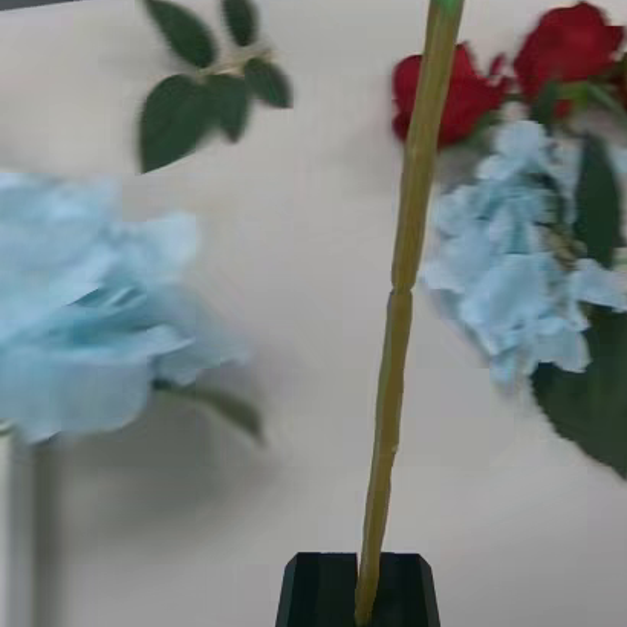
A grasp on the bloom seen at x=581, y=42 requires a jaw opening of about 0.076 m.
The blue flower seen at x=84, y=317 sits 0.216 m from the camera.
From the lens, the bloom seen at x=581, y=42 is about 0.430 m away.
